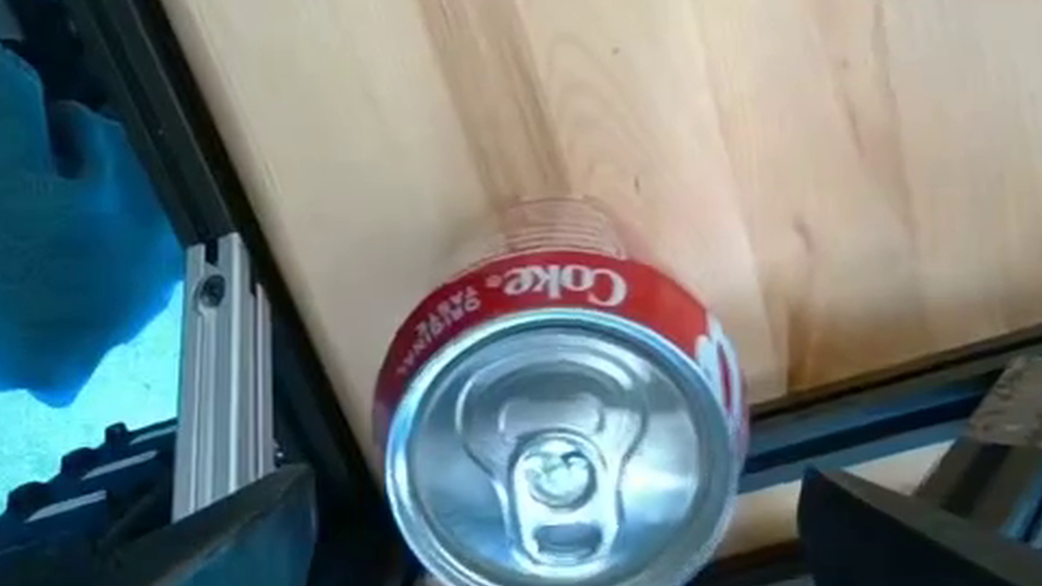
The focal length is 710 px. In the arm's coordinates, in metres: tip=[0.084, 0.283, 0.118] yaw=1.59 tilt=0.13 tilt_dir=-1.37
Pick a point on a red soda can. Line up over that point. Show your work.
Red soda can: at (561, 465)
Spot straight below the gripper: (577, 451)
Offset right in the picture: about -0.003 m
Offset up in the picture: about -0.003 m
Picture right, in the arm's axes = (cos(yaw), sin(yaw)) = (cos(1.59), sin(1.59)) = (-0.019, 1.000)
Picture up, in the arm's axes = (-sin(yaw), cos(yaw)) = (-1.000, -0.019)
Move = offset right * picture right + offset up * picture up = -0.003 * (-0.019, 1.000) + (-0.003) * (-1.000, -0.019) = (0.003, -0.003) m
Goal = tip + move = (0.084, 0.283) + (0.003, -0.003) = (0.087, 0.280) m
Distance to move = sqrt(0.003^2 + (-0.003)^2) = 0.004 m
Already lined up (within 0.02 m)? 0.004 < 0.02, so yes
